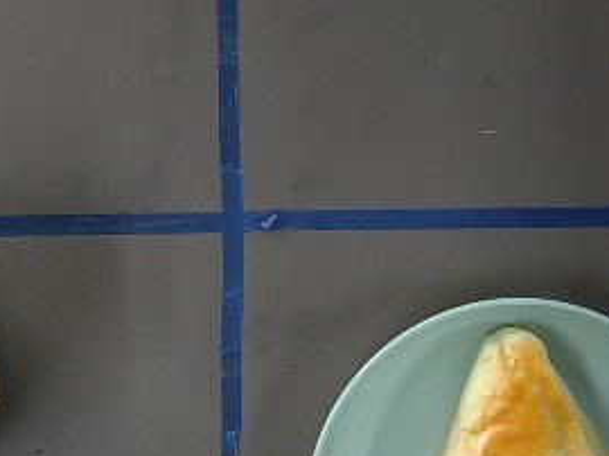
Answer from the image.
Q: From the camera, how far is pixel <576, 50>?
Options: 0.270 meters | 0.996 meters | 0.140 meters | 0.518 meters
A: 0.518 meters
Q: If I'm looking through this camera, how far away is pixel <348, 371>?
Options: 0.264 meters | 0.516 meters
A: 0.516 meters
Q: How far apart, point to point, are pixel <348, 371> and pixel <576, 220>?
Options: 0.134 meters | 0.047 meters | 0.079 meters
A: 0.134 meters
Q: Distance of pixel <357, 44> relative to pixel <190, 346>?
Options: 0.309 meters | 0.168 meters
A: 0.168 meters
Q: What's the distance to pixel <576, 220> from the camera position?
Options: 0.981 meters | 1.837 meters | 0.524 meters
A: 0.524 meters
